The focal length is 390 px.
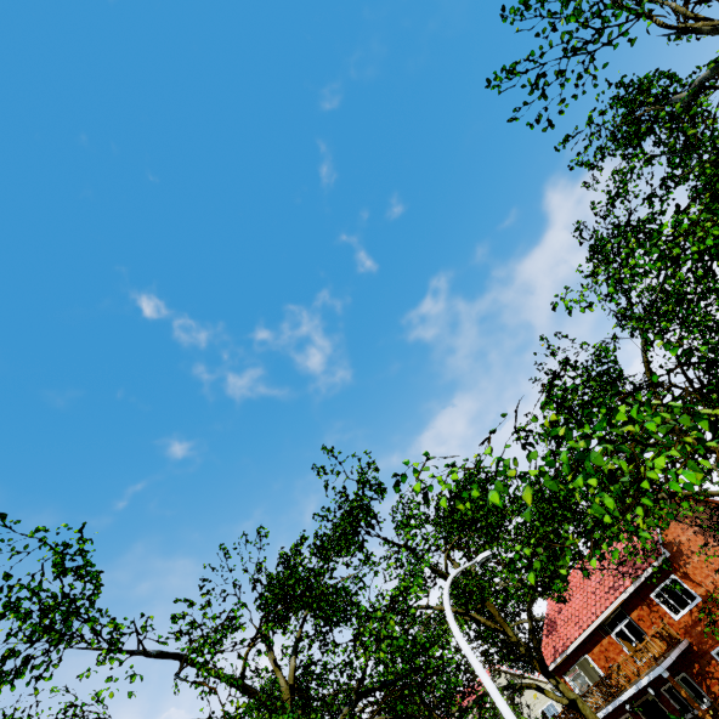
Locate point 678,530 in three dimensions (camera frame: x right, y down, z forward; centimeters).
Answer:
(1856, 998, 2209)

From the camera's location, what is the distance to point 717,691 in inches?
720

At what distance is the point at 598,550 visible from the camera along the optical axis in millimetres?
5183

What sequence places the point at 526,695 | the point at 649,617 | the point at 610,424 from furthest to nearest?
1. the point at 526,695
2. the point at 649,617
3. the point at 610,424

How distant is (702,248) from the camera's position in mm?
6698

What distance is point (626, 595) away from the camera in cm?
2109

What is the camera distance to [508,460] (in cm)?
324

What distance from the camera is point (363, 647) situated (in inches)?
360

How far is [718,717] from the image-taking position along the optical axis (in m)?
16.8

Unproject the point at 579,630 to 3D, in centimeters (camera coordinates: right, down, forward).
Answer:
(1367, 1686, 2339)

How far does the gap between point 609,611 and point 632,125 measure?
24.6m

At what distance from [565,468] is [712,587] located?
24.6 metres

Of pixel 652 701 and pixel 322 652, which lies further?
pixel 652 701

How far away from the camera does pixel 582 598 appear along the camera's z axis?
25.4 metres

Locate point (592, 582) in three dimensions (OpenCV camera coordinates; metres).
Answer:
(15.40, 14.79, 25.06)

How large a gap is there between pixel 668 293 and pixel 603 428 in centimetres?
2072

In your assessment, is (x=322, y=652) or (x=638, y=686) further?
(x=638, y=686)

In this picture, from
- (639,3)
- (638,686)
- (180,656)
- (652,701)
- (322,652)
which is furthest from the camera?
(652,701)

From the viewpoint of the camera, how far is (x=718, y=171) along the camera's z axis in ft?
25.6

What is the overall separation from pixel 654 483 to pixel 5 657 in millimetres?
12712

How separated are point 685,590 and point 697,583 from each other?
2669 mm

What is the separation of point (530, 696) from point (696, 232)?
40.5m

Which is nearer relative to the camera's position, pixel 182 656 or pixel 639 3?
pixel 639 3
